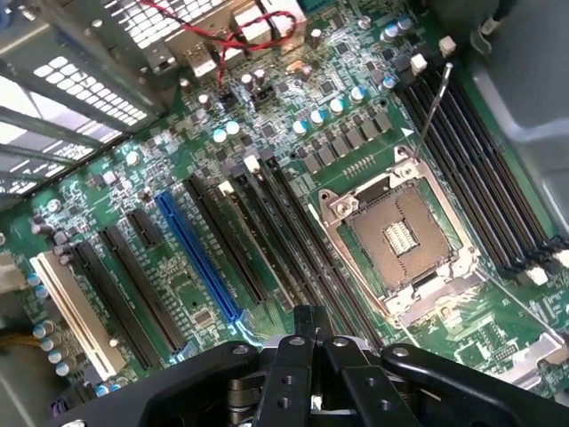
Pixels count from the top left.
Give me the depth of the empty CPU socket near (400, 236). (Unit: millimetres)
around 224 mm
How far back from the lens is the spot at pixel (16, 358)? (Unit: millimetres)
around 208 mm
is the spot at pixel (476, 18) further away than 400 mm from cam
(Y/N)
N
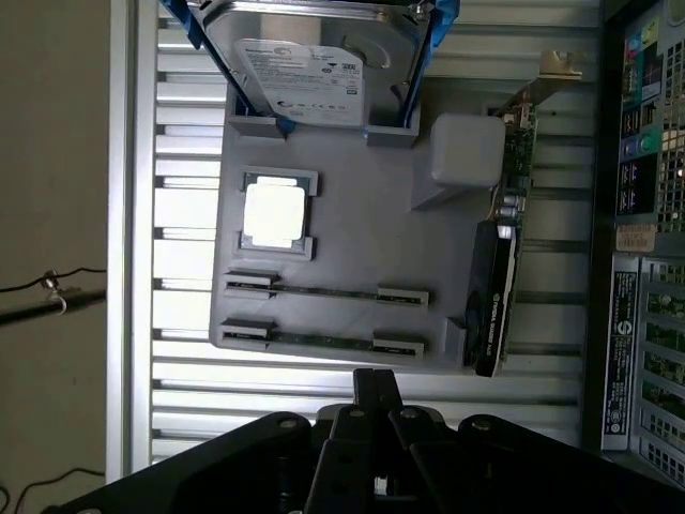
Give me the depth of the square processor near (274, 210). (Unit: millimetres)
around 300 mm
How far back from the lens is the spot at pixel (91, 376)? (Unit: millimetres)
around 1246 mm
is the ram near (321, 339) further away than 550 mm from cam
(Y/N)
N
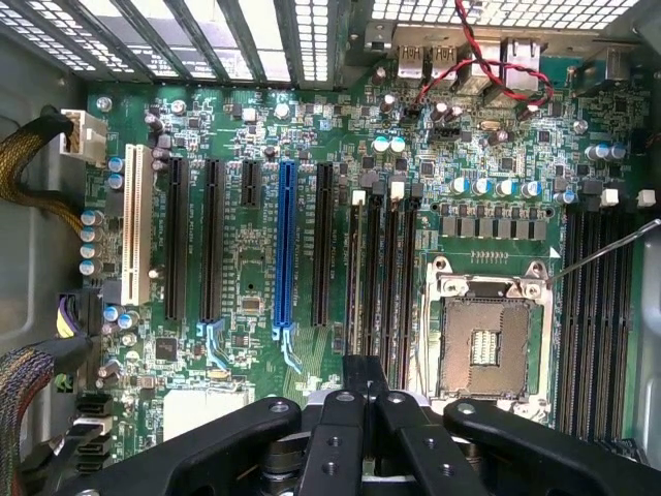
Give me the depth of the spot at pixel (408, 467). (Unit: millimetres)
around 81 mm
How far back from the lens is the empty processor socket near (484, 346)? (Unit: millimetres)
around 233 mm
is the spot at pixel (169, 174) further away than 400 mm from cam
(Y/N)
N
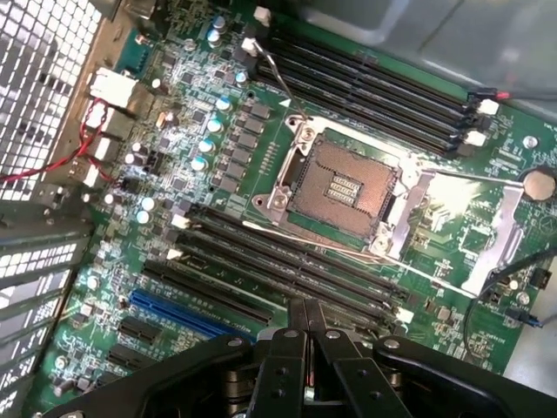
Give me the depth of the CPU socket near (343, 188). (Unit: millimetres)
around 222 mm
How far back from the lens is the spot at pixel (186, 219)? (Unit: millimetres)
around 210 mm
is the spot at pixel (267, 225) further away than 350 mm from cam
(Y/N)
N
